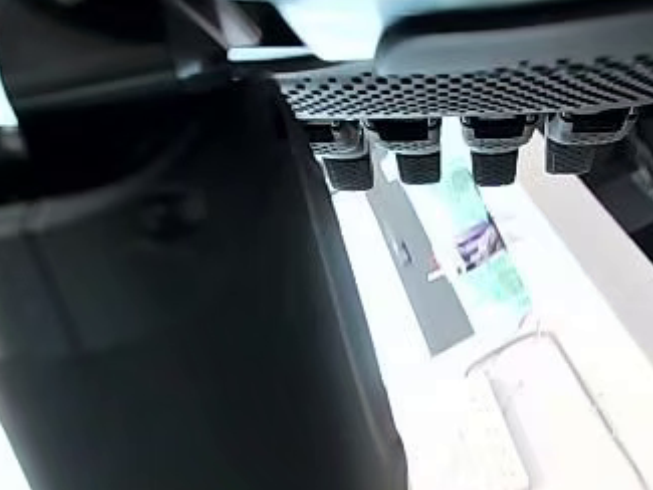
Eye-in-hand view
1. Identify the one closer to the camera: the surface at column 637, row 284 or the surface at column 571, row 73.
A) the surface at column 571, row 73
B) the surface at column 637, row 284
A)
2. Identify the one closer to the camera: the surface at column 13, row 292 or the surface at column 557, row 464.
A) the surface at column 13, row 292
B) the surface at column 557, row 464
A)
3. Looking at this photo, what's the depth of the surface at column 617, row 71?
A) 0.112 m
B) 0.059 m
B)
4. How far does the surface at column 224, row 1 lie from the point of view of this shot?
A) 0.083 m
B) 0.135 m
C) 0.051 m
C)
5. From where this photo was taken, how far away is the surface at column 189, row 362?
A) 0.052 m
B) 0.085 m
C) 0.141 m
A)
